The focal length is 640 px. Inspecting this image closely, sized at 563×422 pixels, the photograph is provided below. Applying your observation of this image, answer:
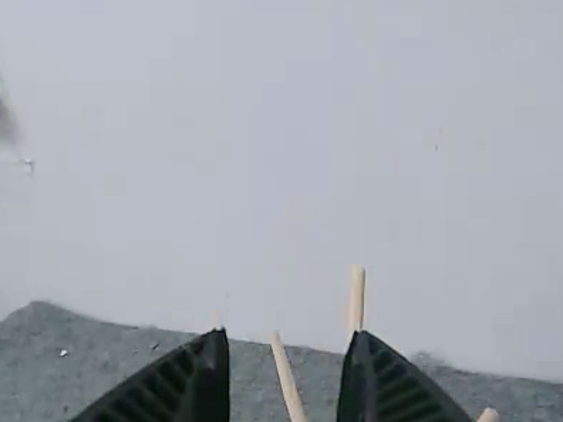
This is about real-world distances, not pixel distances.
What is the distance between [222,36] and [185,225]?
0.575ft

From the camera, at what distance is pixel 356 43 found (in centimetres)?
38.6

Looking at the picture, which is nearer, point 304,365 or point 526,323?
point 526,323

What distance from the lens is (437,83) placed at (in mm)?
377

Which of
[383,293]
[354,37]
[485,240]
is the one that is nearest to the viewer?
[354,37]

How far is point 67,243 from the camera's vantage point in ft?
2.03

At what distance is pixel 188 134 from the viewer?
0.48 m

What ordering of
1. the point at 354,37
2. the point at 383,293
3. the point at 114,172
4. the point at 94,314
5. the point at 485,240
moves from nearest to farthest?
the point at 354,37 → the point at 485,240 → the point at 383,293 → the point at 114,172 → the point at 94,314

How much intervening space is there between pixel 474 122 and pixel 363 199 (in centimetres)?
9.7

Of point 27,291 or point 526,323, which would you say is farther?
point 27,291

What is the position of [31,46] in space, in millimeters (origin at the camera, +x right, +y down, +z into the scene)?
(-195, -129, 503)

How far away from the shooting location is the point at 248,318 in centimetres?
56.8

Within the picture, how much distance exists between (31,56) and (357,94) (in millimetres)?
270

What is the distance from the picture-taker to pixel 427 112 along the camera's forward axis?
1.278 ft

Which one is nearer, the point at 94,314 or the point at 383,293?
the point at 383,293

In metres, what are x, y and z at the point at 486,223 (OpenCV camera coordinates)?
(0.132, 0.008, 0.413)

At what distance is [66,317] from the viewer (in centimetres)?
67.2

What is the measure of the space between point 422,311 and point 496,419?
0.290 ft

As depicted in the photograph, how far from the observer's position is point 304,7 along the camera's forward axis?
0.39 metres

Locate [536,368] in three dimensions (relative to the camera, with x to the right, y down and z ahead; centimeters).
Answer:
(18.3, 11.3, 46.0)

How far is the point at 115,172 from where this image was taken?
1.767 feet

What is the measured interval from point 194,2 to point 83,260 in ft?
1.01

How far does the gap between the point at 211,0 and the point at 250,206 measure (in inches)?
6.15
